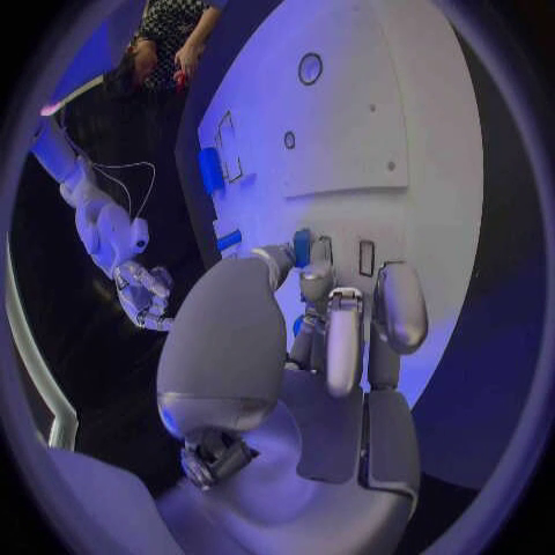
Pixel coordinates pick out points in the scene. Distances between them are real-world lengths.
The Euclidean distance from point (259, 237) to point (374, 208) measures 0.145 m.
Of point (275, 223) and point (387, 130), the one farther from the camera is point (275, 223).
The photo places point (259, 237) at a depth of 0.206 m.
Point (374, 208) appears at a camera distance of 0.093 m.
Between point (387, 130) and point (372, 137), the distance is 0.010 m.
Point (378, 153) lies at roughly 0.074 m from the camera.
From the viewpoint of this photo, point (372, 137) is 0.072 m away.
